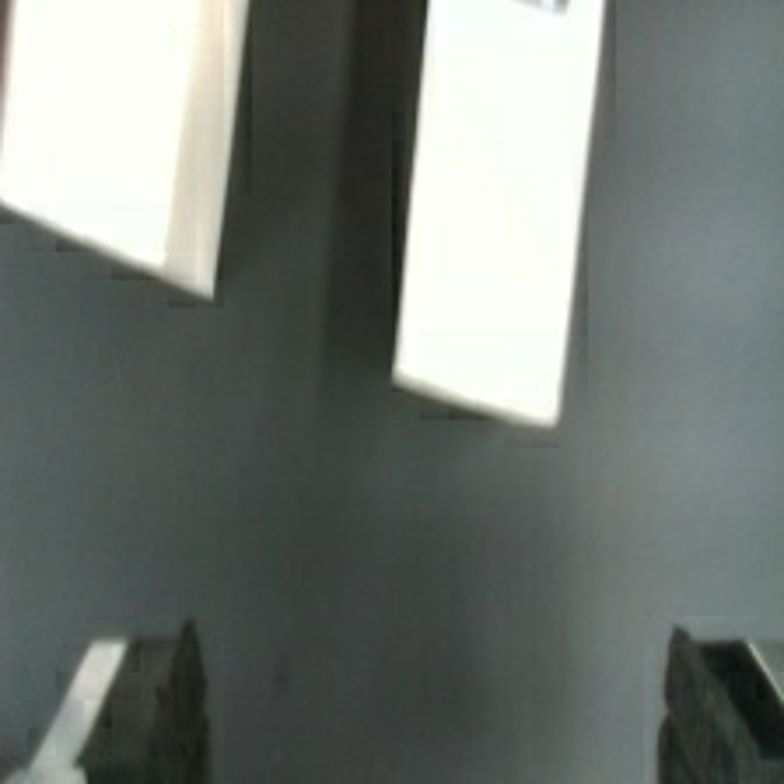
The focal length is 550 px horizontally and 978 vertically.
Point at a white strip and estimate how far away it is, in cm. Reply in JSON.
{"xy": [509, 85], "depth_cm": 10.0}
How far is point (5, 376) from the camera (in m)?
0.128
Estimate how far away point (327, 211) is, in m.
0.131
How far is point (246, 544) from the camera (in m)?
0.129
